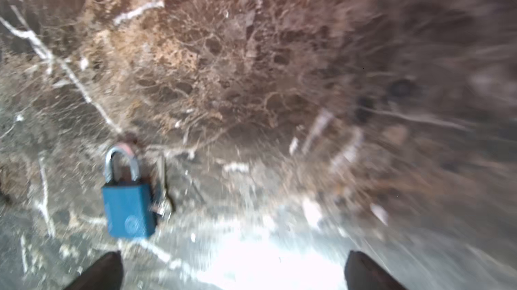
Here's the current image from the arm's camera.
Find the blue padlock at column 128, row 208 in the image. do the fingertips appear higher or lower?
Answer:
lower
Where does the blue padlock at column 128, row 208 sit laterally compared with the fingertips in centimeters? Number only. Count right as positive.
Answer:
-6.8
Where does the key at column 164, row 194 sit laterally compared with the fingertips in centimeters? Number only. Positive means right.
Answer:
-4.5
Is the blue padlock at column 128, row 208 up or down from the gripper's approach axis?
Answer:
down
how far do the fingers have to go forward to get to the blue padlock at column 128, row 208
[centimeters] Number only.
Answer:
5.6
